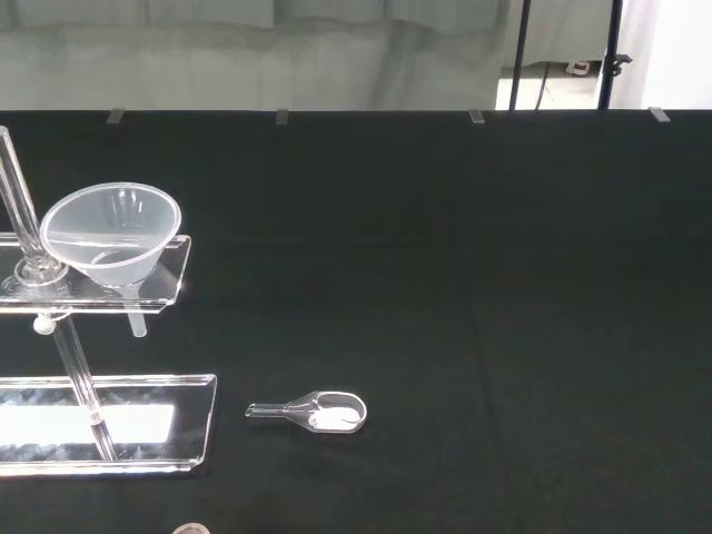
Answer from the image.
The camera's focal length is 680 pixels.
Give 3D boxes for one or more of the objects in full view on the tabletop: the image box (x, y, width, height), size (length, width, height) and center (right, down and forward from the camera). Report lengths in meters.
- clear plastic scoop: [246, 392, 121, 42], [0.104, 0.029, 0.020], [-0.043, 0.129, 0.597] m

